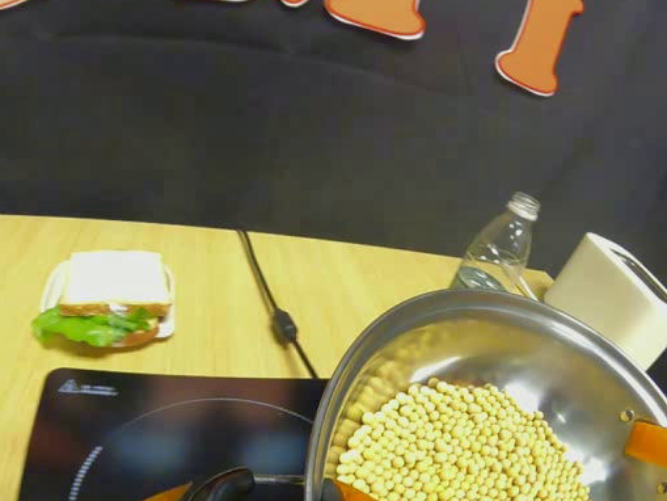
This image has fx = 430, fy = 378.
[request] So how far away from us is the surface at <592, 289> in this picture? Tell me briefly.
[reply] Depth: 0.591 metres.
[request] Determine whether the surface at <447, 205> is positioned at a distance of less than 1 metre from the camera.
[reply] yes
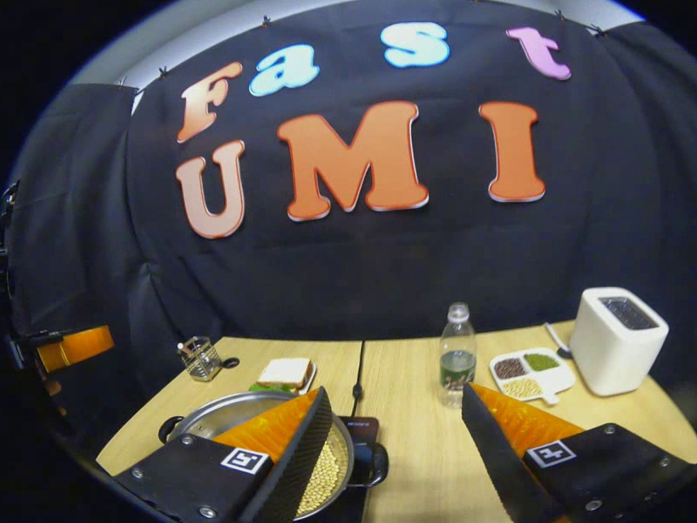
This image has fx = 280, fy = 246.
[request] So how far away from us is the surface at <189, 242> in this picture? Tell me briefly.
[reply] Depth: 0.745 metres.
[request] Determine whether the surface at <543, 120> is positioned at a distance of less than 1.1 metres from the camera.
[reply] yes
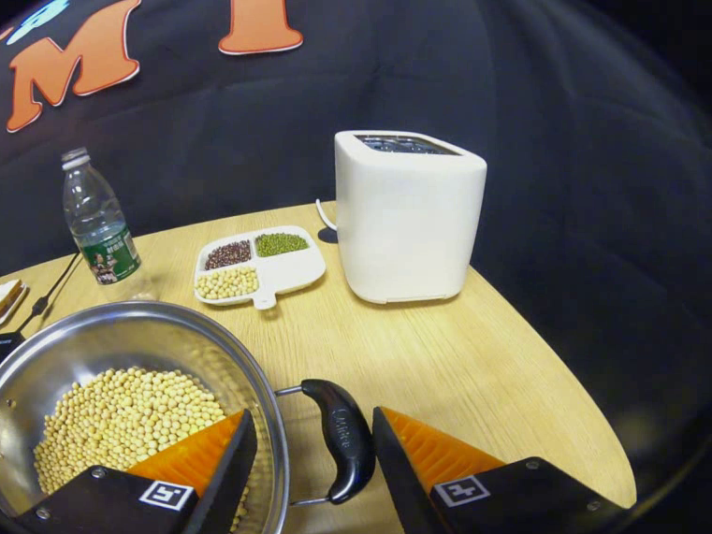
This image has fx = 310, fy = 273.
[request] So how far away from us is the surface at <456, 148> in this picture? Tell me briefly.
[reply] Depth: 0.268 metres.
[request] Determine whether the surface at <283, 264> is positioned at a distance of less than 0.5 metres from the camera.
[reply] yes
